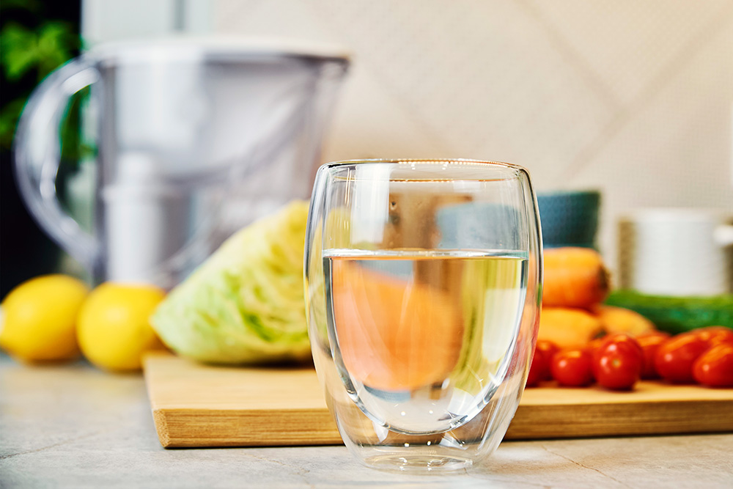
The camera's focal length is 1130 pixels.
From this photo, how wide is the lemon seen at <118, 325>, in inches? 2.2
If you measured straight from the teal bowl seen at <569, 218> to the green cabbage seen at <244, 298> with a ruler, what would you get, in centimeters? 24.5
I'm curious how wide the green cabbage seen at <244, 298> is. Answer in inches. 4.5
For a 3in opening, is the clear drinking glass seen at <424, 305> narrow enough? no
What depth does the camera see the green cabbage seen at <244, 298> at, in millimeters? 656
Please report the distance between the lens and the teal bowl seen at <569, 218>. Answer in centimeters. 77.2
